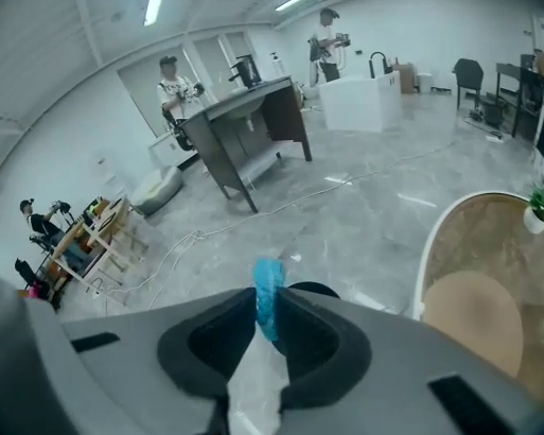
* **depth at the spot at column 221, row 150:** 0.79 m
* **estimated depth of the spot at column 373, row 127:** 1.36 m
* **est. distance the spot at column 196, row 245 to the spot at column 330, row 98:** 1.96 m
* **less depth (the spot at column 237, row 278 vs the spot at column 330, row 98):** The spot at column 237, row 278
